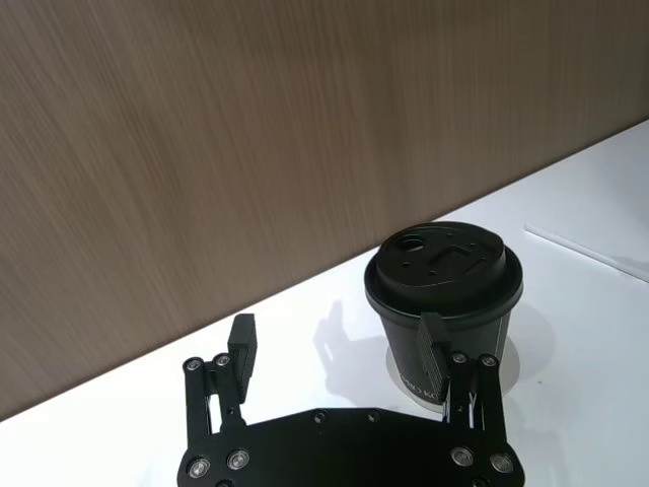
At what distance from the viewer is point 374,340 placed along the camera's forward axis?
329 millimetres

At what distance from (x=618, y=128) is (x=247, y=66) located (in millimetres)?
563

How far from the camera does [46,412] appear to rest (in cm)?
33.9

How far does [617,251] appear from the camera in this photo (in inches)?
14.26

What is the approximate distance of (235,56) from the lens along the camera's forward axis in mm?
315

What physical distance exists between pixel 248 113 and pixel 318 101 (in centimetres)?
6.6

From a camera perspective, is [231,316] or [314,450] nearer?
[314,450]

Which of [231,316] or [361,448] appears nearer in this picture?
[361,448]

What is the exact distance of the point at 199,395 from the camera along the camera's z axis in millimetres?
142

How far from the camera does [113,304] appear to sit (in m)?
0.35

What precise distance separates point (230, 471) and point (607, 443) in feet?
0.73

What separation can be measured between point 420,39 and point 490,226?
0.20 m

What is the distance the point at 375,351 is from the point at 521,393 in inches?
4.21

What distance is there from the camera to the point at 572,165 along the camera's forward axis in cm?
52.5

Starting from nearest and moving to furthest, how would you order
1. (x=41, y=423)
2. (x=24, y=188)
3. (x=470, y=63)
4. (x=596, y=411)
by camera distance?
(x=596, y=411)
(x=24, y=188)
(x=41, y=423)
(x=470, y=63)

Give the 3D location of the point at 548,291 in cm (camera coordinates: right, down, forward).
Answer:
(18.9, 3.9, 33.3)

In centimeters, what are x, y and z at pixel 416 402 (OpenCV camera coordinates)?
(6.3, 10.7, 27.1)

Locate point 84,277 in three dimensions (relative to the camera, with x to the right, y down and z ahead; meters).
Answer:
(-0.198, 0.027, 0.328)

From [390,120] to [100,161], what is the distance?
0.865ft

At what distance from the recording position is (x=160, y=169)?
1.057ft

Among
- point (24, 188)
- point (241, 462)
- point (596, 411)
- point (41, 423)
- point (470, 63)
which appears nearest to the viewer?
point (241, 462)

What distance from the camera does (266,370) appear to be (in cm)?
32.2

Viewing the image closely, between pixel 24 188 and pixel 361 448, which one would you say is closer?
pixel 361 448
